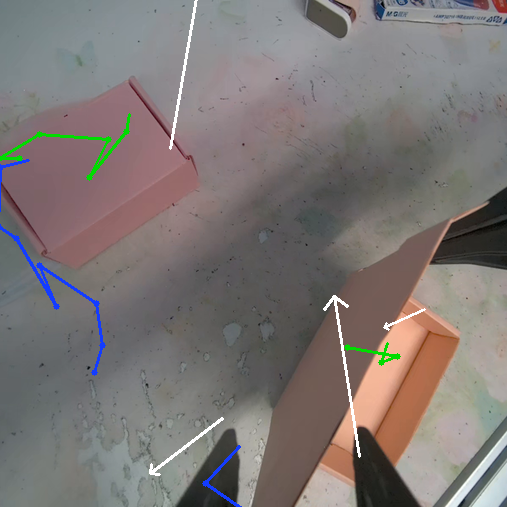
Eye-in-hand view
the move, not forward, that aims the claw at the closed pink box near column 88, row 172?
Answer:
To point right at the closed pink box near column 88, row 172, I need to shift 18.6 cm to the left and 5.1 cm up.
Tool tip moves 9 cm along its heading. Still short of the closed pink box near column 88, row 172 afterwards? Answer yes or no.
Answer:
Yes
